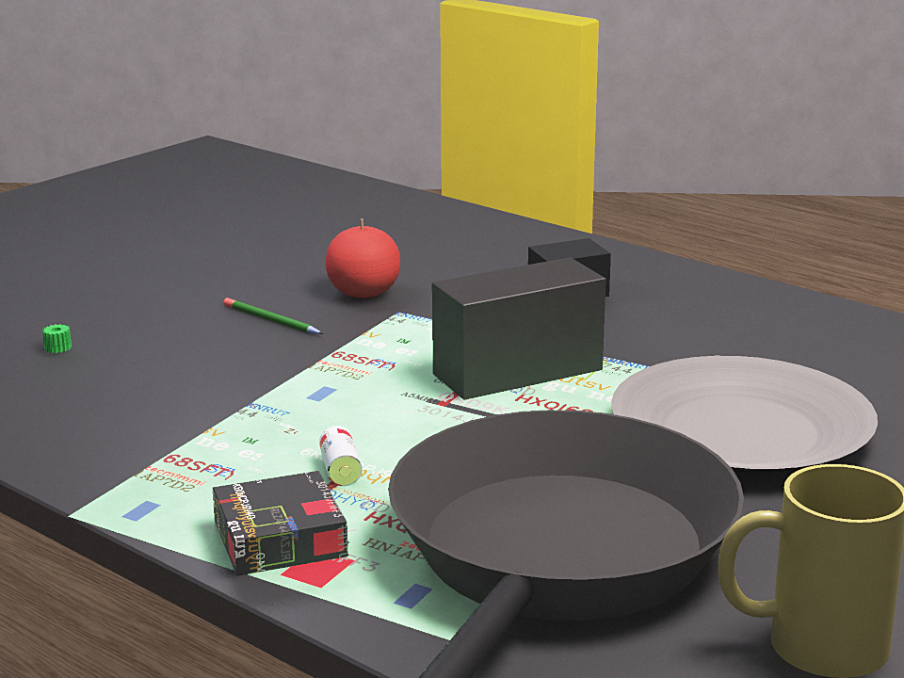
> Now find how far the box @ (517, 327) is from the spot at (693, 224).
296 centimetres
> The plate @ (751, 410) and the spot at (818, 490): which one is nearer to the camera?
the spot at (818, 490)
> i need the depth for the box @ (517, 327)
130 centimetres
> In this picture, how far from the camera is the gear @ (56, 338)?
140 centimetres
